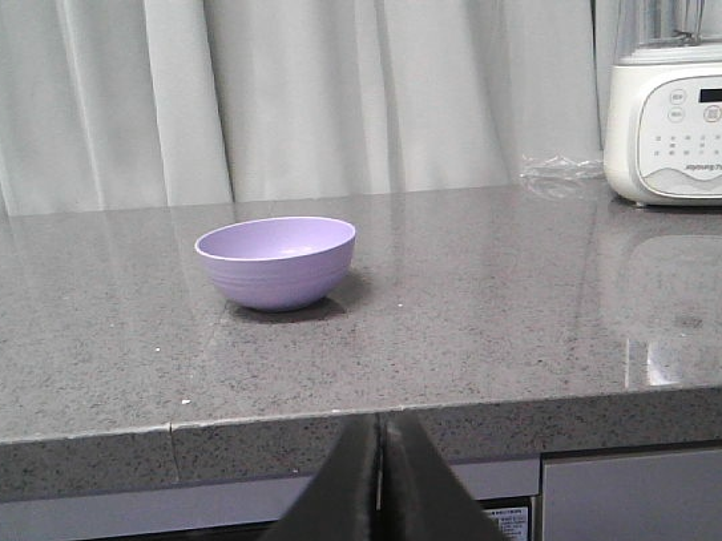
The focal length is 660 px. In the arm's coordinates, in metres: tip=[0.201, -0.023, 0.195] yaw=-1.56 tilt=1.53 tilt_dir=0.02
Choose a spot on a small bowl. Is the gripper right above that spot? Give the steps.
Small bowl: pixel (275, 265)
Spot straight below the gripper: below the picture
Error right in the picture ≈ -0.079 m
Error up in the picture ≈ 0.365 m
Picture right, in the arm's axes = (cos(yaw), sin(yaw)) = (cos(-1.56), sin(-1.56)) = (0.011, -1.000)
Picture up, in the arm's axes = (-sin(yaw), cos(yaw)) = (1.000, 0.011)
Move = error right × picture right + error up × picture up = -0.079 × (0.011, -1.000) + 0.365 × (1.000, 0.011) = (0.364, 0.083) m
New position = tip + move = (0.201, -0.023) + (0.364, 0.083) = (0.565, 0.060) m
Length of the move = √(0.364² + 0.083²) = 0.373 m
Lined up (within 0.02 m)? 0.373 ≥ 0.02, so no
